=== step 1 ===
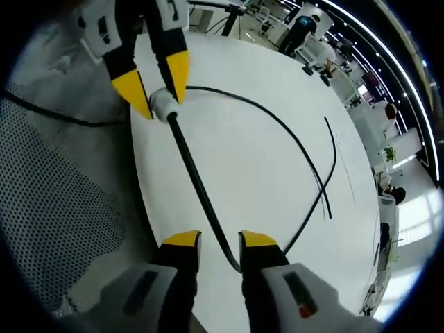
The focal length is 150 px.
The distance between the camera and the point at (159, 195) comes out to 17 centimetres.
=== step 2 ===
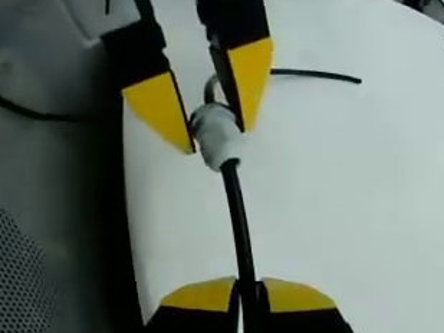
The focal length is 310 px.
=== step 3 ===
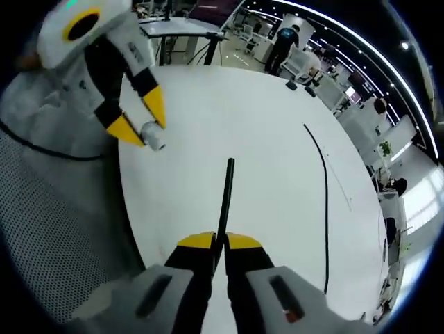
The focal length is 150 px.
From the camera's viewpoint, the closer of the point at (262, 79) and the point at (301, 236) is the point at (301, 236).
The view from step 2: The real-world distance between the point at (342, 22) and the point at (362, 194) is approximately 30 centimetres.
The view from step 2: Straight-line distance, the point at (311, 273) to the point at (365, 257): 6 centimetres.
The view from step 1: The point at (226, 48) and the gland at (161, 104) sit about 41 centimetres from each other.
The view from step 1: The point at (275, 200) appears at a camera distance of 23 centimetres.
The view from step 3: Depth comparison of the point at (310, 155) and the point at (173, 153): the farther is the point at (310, 155).
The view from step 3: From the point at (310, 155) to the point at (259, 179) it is 23 centimetres.
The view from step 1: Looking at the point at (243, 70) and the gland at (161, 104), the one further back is the point at (243, 70).
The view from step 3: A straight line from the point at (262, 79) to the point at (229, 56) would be 332 centimetres long.
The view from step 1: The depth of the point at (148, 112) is 10 centimetres.
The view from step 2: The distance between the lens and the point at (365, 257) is 24 centimetres.
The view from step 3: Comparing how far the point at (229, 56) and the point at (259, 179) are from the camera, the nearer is the point at (259, 179).
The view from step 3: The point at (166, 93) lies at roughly 33 centimetres from the camera.
